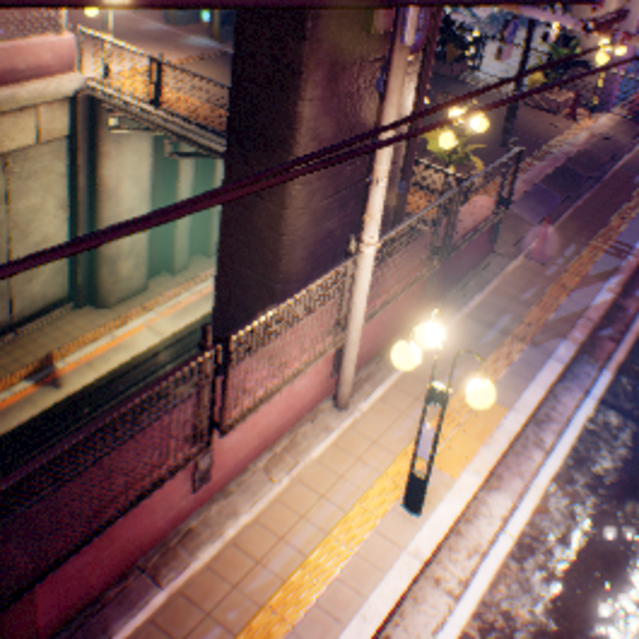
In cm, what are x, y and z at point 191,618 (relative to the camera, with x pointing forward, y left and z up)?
(763, 107, -251)

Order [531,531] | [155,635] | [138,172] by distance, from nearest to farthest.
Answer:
[155,635] → [531,531] → [138,172]

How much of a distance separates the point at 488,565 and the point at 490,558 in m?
0.10

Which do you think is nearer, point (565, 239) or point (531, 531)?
point (531, 531)

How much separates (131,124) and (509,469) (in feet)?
42.5

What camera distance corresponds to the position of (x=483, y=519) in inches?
356

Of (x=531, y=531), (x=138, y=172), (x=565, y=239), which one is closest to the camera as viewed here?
(x=531, y=531)

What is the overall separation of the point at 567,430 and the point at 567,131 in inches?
425

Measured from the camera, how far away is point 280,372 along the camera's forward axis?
27.2ft

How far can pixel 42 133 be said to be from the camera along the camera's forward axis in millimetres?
17623

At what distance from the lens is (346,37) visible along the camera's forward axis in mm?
9451

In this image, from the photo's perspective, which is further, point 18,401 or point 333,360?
point 18,401

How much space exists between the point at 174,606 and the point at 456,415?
4035 millimetres

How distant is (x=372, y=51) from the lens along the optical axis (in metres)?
10.1

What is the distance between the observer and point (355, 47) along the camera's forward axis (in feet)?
31.9

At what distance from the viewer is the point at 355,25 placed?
374 inches

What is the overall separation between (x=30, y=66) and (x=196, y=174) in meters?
6.12

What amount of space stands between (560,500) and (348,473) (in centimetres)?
253

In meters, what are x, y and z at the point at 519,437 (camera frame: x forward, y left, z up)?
(10.14, -2.59, -1.41)

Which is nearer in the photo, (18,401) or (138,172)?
(18,401)

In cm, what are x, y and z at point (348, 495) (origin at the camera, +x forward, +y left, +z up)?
(888, -36, -179)

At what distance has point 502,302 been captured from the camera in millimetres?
12258

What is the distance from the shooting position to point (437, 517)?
28.7 ft
